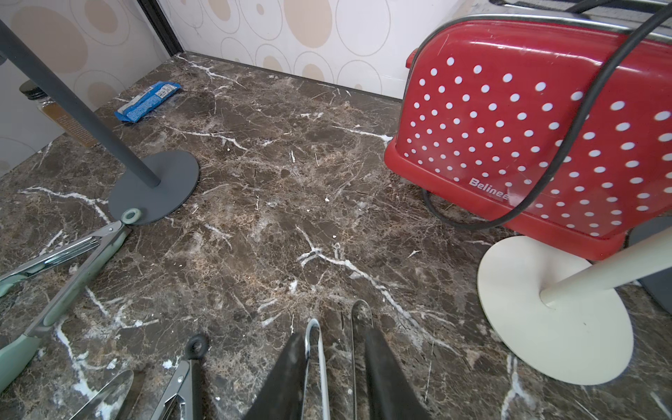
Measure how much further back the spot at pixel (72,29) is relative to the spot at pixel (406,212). by 17.2 cm
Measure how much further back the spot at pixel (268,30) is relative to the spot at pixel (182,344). by 24.9 cm
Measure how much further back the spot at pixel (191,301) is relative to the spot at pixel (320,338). by 4.5 cm
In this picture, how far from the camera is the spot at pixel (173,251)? About 31.6 cm from the camera.
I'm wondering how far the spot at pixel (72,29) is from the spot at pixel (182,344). approx 66.5 cm
